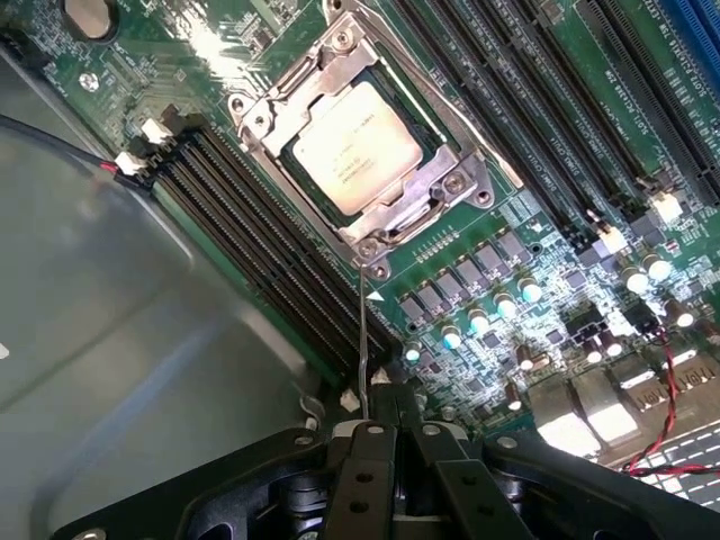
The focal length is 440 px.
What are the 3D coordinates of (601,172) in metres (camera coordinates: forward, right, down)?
(0.169, 0.093, -0.040)

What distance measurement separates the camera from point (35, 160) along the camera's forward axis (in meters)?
0.17

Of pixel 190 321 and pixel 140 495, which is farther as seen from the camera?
pixel 190 321

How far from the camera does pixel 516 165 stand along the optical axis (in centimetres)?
17.5

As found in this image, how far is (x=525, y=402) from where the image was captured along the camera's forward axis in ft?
0.71

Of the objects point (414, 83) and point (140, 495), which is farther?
point (414, 83)

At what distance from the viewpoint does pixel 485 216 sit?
18.8 centimetres

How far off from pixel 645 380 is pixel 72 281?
232 millimetres

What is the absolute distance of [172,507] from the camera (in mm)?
78

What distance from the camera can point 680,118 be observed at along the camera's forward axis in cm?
15.4

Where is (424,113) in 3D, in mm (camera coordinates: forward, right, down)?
(168, 25, -62)

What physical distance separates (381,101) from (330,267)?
3.03 inches

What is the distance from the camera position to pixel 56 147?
0.607 feet

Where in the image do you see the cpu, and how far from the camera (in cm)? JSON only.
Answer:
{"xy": [358, 149], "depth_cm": 17.9}

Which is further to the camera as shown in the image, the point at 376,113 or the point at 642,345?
the point at 642,345

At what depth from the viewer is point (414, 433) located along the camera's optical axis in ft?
0.36

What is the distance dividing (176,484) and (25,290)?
0.321 feet

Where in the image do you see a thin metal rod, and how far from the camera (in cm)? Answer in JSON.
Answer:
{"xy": [362, 326], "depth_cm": 21.3}

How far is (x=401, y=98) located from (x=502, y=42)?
4.1 centimetres
